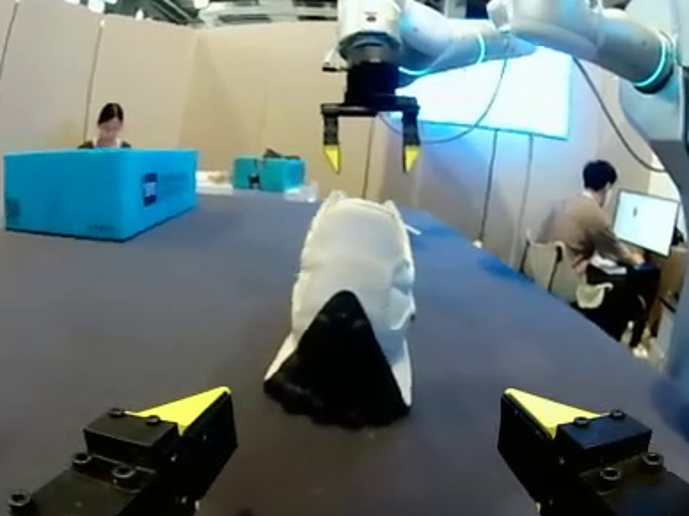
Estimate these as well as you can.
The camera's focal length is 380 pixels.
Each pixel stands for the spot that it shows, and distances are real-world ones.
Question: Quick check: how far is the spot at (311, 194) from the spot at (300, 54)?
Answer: About 1.12 meters, straight-line.

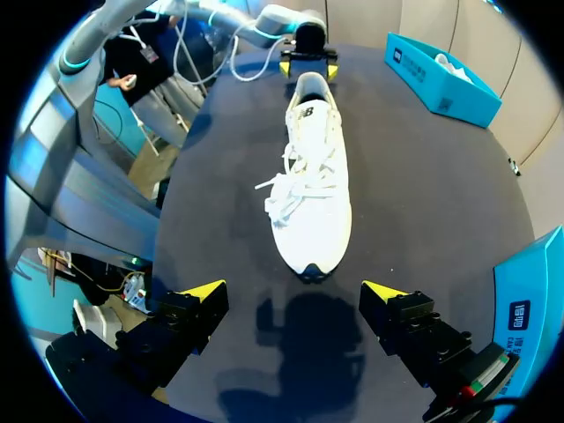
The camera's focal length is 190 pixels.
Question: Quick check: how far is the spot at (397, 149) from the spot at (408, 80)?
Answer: About 0.35 meters, straight-line.

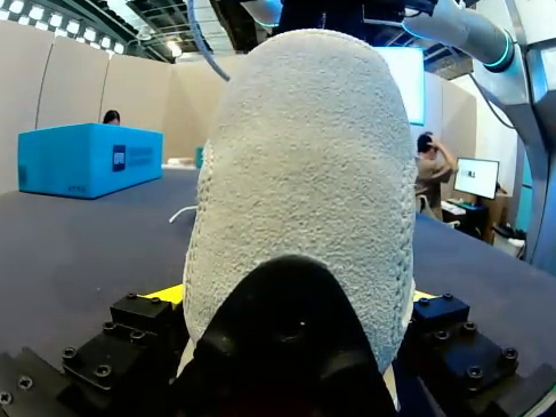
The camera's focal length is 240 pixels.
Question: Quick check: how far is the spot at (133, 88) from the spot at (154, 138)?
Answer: About 2.14 meters, straight-line.

